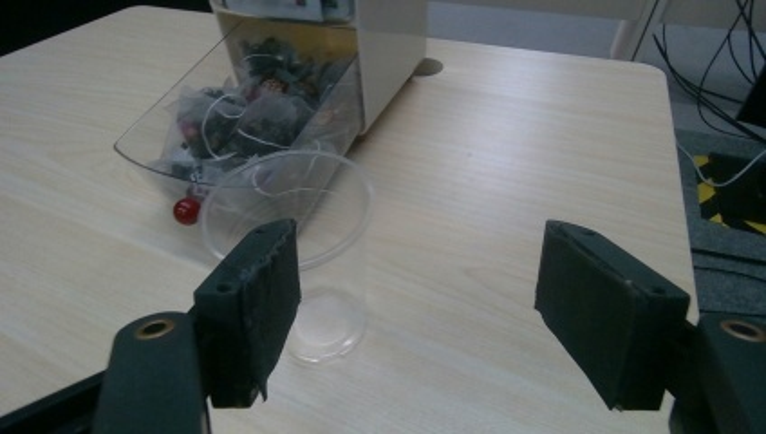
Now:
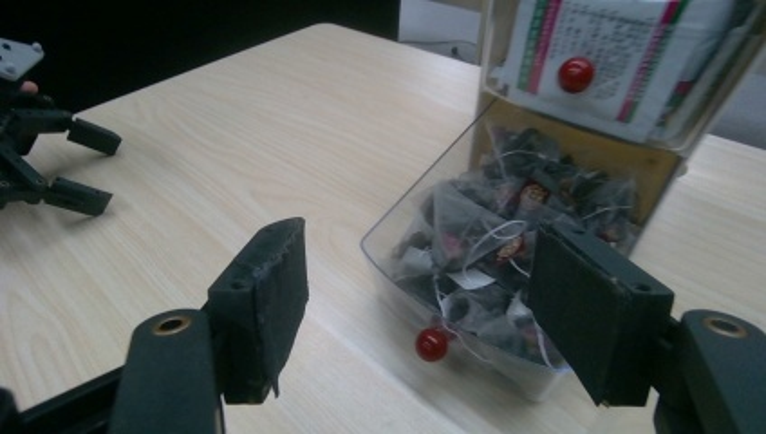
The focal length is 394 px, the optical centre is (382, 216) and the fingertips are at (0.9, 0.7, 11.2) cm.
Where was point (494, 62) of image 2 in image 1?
out of view
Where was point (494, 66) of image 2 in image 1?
out of view
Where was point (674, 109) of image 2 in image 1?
out of view
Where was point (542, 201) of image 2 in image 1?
[282, 91]
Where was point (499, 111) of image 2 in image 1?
[244, 28]
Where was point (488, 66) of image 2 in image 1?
out of view
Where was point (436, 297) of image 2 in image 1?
[192, 177]
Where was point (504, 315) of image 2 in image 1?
[237, 170]
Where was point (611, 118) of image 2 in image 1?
[293, 4]
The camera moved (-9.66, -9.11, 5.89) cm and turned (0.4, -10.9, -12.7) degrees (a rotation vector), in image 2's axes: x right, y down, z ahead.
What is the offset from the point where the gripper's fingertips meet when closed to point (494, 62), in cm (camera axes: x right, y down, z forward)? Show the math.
Match in image 1: out of view, so can't triangulate
Depth by eye ≈ 23.7 cm
Right of the camera = (x - centre x) × depth / focal length = (494 - 382) × 23.7 / 394 = 6.7 cm
Down from the camera = (y - centre y) × depth / focal length = (62 - 216) × 23.7 / 394 = -9.3 cm
From the fingertips = (right, down, depth) - fingertips = (6.7, -9.3, 23.7) - (0.9, 0.7, 11.2) = (5.8, -10.0, 12.5) cm
Between the fingers? no
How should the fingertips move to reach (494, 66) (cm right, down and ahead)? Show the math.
Match in image 1: out of view, so can't triangulate
Depth by eye ≈ 23.8 cm
Right of the camera = (x - centre x) × depth / focal length = (494 - 382) × 23.8 / 394 = 6.8 cm
Down from the camera = (y - centre y) × depth / focal length = (66 - 216) × 23.8 / 394 = -9.1 cm
From the fingertips = (right, down, depth) - fingertips = (6.8, -9.1, 23.8) - (0.9, 0.7, 11.2) = (5.9, -9.8, 12.6) cm
Between the fingers? no
